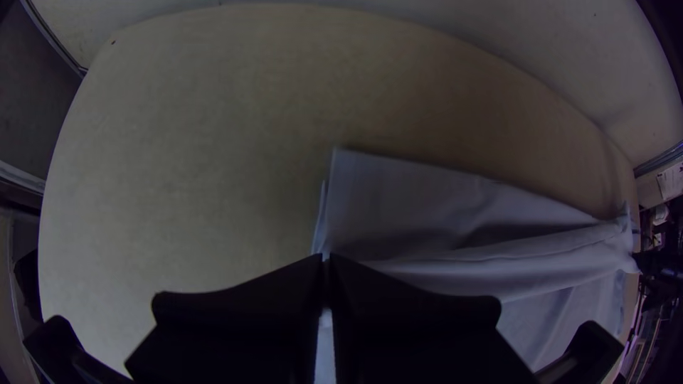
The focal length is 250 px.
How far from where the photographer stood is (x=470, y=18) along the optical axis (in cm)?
18.2

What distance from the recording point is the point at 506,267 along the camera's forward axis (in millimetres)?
145

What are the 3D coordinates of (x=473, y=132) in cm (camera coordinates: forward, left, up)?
(17.8, -12.5, 5.3)

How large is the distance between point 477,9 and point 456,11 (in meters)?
0.025

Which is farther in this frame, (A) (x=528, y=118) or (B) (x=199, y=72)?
(A) (x=528, y=118)

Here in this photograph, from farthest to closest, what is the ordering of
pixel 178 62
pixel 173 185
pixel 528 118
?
pixel 528 118 → pixel 178 62 → pixel 173 185

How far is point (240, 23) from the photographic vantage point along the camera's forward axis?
0.581 ft

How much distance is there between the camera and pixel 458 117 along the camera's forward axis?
0.178 meters

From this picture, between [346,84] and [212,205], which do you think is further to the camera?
[346,84]

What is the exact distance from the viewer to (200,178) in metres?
0.145

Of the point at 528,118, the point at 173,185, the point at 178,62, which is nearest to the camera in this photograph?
the point at 173,185

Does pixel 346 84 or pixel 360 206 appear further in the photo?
pixel 346 84

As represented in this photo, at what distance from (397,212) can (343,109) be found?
0.080m

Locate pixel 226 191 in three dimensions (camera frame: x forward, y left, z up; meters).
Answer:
(0.145, 0.062, 0.002)

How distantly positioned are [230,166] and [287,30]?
0.437ft

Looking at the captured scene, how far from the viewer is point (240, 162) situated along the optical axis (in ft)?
0.491

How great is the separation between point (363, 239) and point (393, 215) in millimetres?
23

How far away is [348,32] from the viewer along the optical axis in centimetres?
18.5

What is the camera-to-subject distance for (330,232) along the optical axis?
0.463 feet

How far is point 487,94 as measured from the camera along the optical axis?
0.194 meters

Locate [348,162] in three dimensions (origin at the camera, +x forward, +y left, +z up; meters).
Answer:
(0.154, -0.014, 0.020)

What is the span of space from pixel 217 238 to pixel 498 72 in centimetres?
32.4

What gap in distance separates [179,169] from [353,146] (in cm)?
11.8
